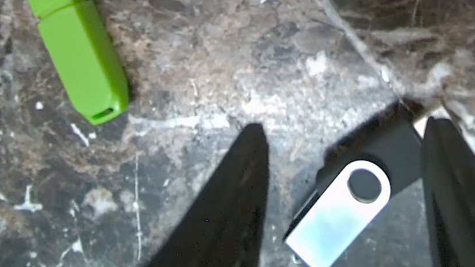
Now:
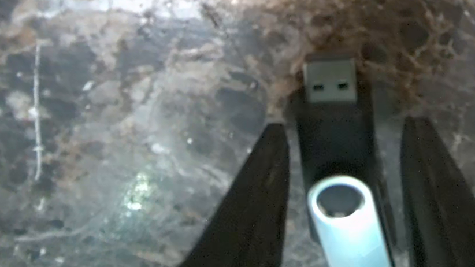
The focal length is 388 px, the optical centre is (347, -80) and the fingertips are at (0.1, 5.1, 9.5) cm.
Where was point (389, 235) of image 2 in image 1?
out of view
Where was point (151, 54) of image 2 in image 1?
[202, 155]
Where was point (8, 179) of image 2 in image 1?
[121, 260]
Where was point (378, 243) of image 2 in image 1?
out of view
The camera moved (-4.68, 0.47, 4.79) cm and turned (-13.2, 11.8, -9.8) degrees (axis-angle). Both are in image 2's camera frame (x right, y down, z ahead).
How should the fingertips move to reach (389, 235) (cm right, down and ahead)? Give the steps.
Match in image 1: out of view, so can't triangulate
Estimated depth ~ 10.1 cm
Right of the camera ~ 1.1 cm
Down from the camera ~ 7.7 cm
Offset = (right, down, depth) - fingertips = (1.1, 7.7, 10.1) - (0.1, 5.1, 9.5) = (1.0, 2.6, 0.6) cm
Between the fingers? no
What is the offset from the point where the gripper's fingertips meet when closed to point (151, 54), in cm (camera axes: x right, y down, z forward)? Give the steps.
Match in image 1: (202, 155)
Lens distortion: small
With the camera's turn undone = (202, 155) rotated by (13.2, -11.8, 9.8) degrees = (91, 31)
Disparity in x = 91 - 151 = -60 px
Pixels from centre = 91 - 347 = -256 px
Depth = (focal length * move right - pixels from centre * move ahead) / disparity = (388 * (-4.68) - (-256) * 4.79) / (-60) = (-1815.84 - (-1226.24)) / (-60) = -589.6 / (-60) = 9.8 cm
Right of the camera ~ -5.0 cm
Down from the camera ~ 3.2 cm
Offset = (right, down, depth) - fingertips = (-5.0, 3.2, 9.8) - (0.1, 5.1, 9.5) = (-5.1, -1.9, 0.3) cm
Between the fingers? no
